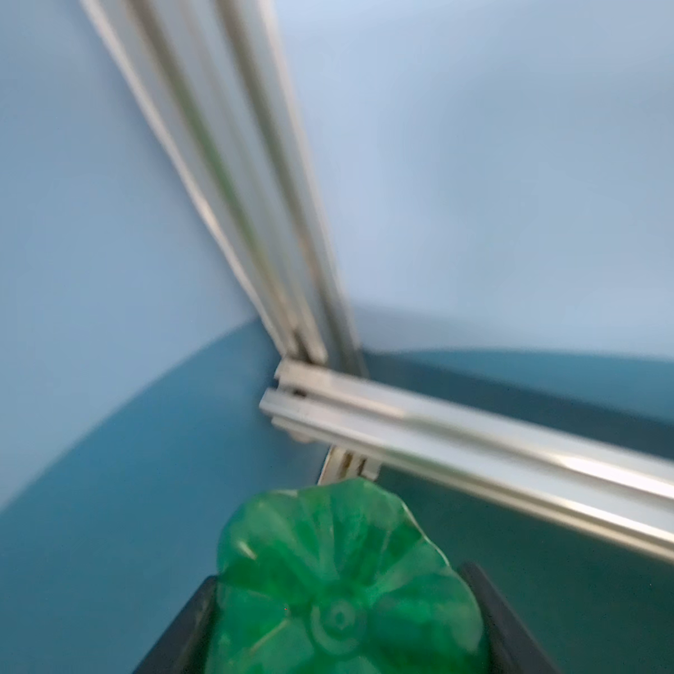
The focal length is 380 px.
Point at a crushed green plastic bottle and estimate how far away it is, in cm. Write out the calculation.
Position in the image: (342, 595)
Opposite edges: (219, 576), (459, 576)
Span in the image = 459 − 219 = 240 px
Actual span ≈ 4.9 cm
Distance = focal length × actual span ÷ span in the image = 380 × 4.9 ÷ 240 = 7.8 cm
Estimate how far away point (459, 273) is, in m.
0.15
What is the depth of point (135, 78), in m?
0.10
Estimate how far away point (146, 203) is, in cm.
11.6
